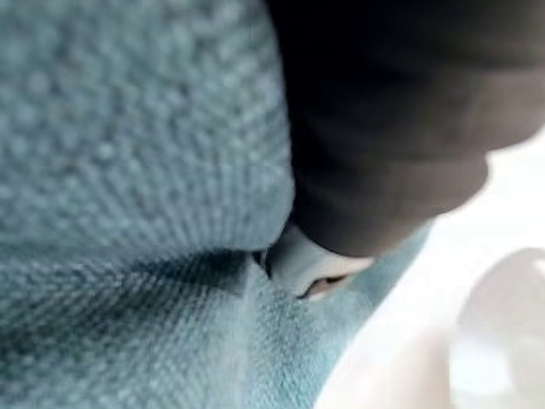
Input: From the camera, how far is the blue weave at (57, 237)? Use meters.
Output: 0.058 meters.
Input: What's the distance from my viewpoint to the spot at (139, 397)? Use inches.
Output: 2.6 inches.
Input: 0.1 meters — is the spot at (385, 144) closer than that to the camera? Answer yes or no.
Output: Yes.
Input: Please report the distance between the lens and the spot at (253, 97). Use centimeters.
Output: 6.3 centimeters.
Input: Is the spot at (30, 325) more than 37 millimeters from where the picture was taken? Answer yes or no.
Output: Yes.
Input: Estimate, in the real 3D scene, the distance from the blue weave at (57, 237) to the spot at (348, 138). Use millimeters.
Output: 51 millimeters.
